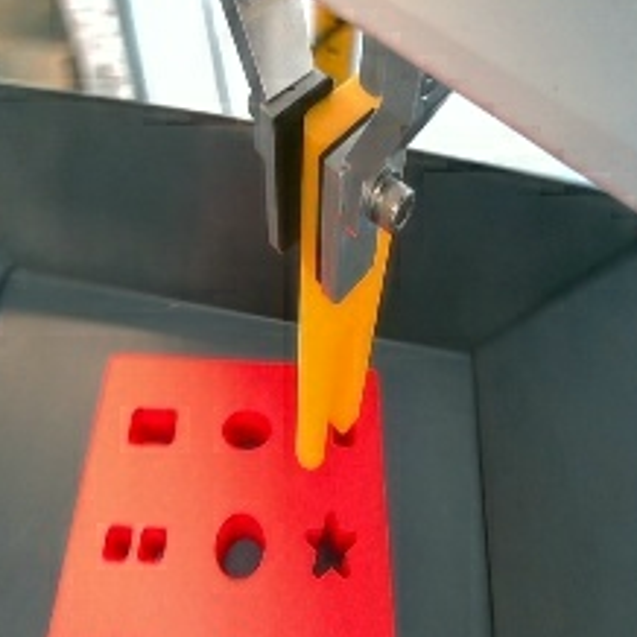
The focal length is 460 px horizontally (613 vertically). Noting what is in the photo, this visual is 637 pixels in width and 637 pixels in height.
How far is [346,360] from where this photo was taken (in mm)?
205

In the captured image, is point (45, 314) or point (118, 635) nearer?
point (118, 635)

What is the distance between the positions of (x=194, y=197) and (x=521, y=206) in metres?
0.284

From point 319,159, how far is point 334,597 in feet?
0.833

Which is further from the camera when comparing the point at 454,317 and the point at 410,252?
the point at 454,317

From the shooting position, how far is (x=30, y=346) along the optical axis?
1.416ft

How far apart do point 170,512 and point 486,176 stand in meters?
0.318

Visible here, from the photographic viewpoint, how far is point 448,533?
15.35 inches

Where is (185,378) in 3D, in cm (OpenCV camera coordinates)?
(-11.2, 3.8, 37.7)

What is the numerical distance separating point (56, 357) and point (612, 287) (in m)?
0.505

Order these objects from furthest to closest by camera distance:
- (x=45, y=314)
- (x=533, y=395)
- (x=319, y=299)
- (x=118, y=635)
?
(x=45, y=314) → (x=533, y=395) → (x=118, y=635) → (x=319, y=299)

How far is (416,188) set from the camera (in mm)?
392

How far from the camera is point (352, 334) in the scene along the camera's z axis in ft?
0.640

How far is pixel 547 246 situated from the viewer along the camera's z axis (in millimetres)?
405

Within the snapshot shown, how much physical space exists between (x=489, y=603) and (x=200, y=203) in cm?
35.6

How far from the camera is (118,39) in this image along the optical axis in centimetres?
39.0

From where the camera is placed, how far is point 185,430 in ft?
1.170

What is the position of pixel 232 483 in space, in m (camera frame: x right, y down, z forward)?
(-0.066, 0.094, 0.341)

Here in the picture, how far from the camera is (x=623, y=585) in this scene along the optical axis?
1.011ft

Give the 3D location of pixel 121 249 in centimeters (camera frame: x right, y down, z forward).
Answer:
(-19.7, -5.1, 44.6)

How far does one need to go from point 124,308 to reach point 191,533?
0.216 meters

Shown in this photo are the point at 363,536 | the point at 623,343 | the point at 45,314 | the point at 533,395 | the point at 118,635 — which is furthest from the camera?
the point at 45,314

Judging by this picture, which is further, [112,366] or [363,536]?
[112,366]
